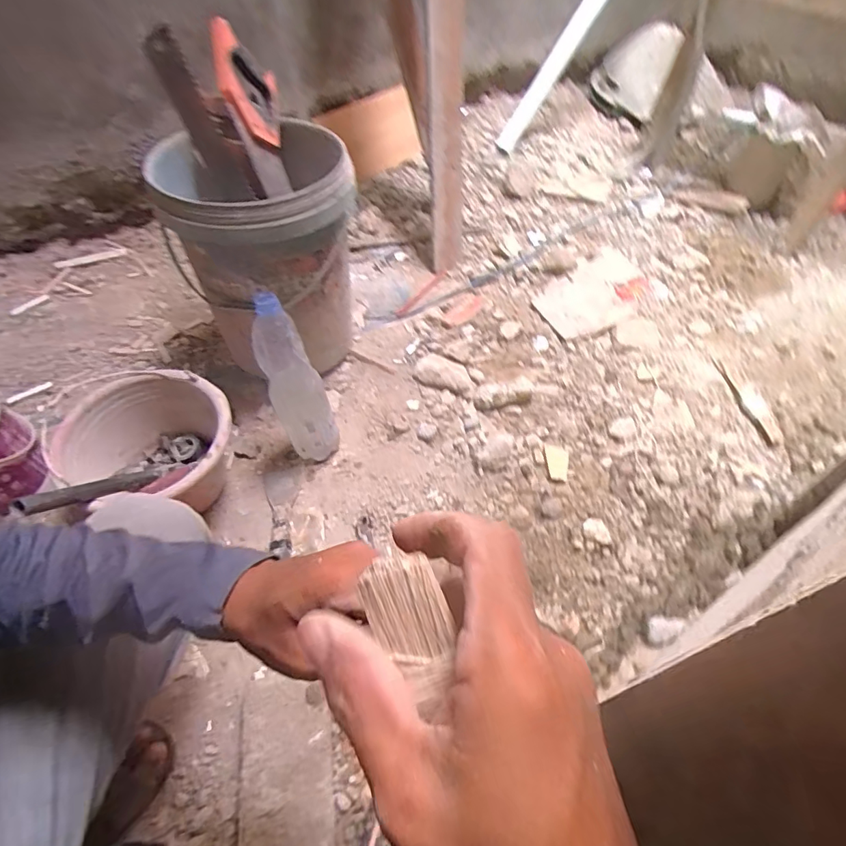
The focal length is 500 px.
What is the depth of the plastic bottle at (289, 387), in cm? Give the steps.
Opposite edges: (258, 292), (323, 462)
True span ~ 28.6 cm
Apparent span = sqrt((323 - 258)**2 + (462 - 292)**2) = 182 px
Distance from the camera = focal length * true span / apparent span = 500 * 28.6 / 182 = 78.6 cm
